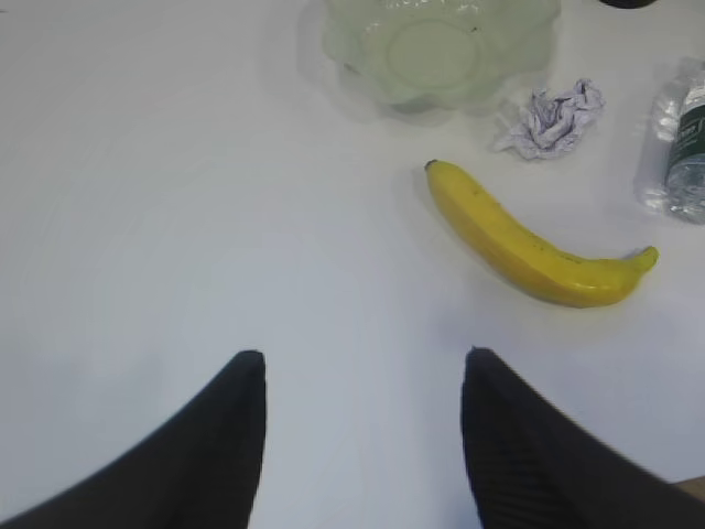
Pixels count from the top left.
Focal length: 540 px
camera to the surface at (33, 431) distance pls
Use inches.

15.9 inches.

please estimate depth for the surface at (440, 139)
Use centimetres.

50.2 centimetres.

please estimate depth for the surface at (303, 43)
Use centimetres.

55.6 centimetres.

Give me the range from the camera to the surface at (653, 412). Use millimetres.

396 millimetres.

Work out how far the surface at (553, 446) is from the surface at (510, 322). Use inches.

14.2 inches.

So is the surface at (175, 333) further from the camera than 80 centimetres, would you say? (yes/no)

No.

